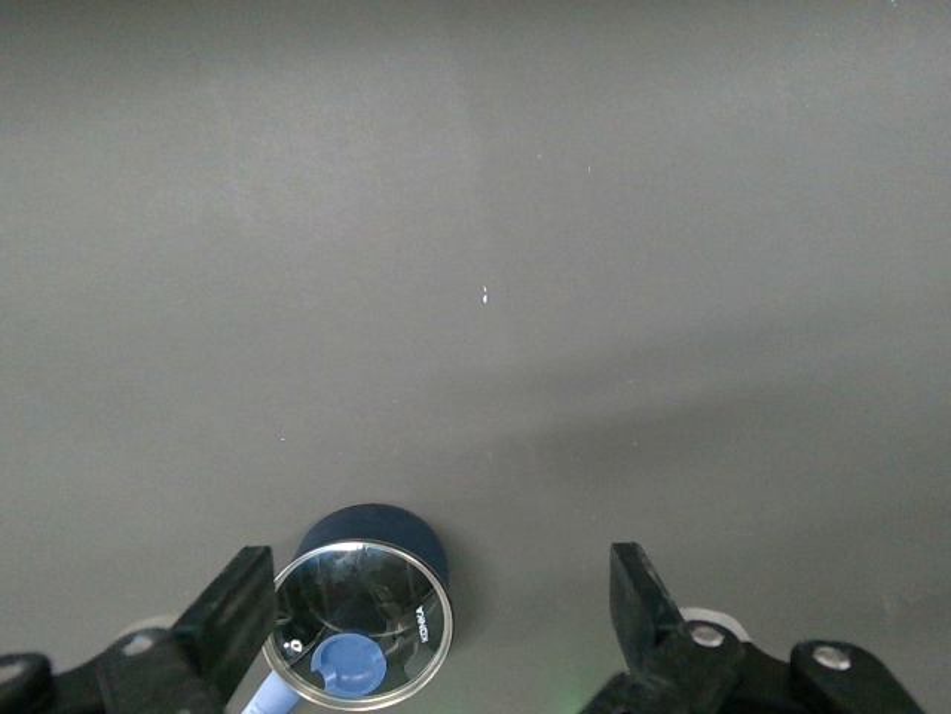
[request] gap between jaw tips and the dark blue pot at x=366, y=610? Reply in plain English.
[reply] Something like 38.9 cm.
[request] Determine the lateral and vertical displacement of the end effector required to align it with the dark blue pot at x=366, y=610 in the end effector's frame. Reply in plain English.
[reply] It's 9.1 cm left and 18.6 cm down in the gripper's frame.
